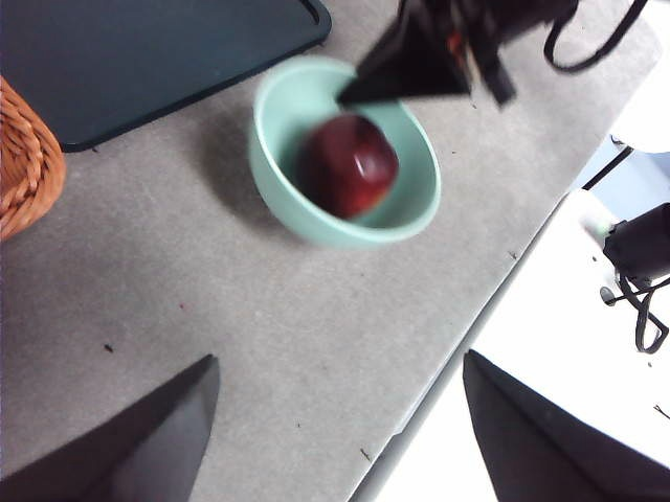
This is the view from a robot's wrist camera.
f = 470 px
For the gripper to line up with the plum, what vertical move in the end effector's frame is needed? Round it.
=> up 2 centimetres
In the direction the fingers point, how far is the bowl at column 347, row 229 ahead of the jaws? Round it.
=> 15 centimetres
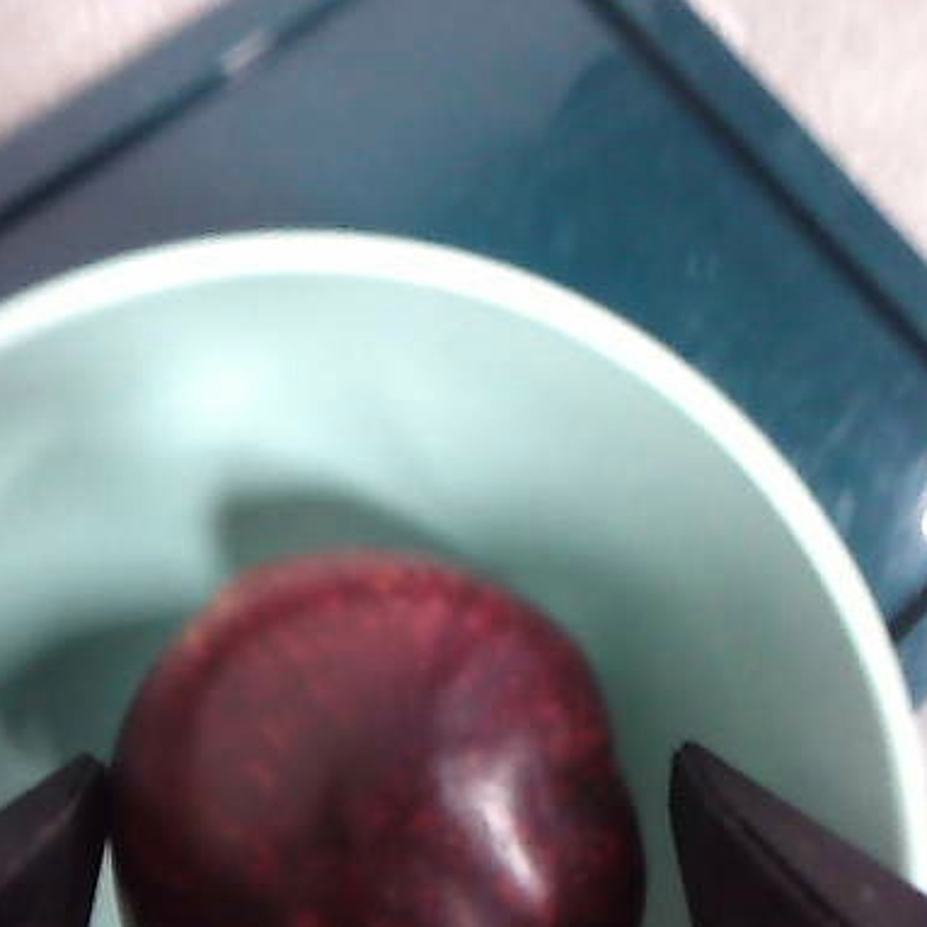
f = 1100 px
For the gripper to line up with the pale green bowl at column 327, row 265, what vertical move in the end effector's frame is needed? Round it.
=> up 5 centimetres
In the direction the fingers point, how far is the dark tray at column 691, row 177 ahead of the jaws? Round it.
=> 10 centimetres
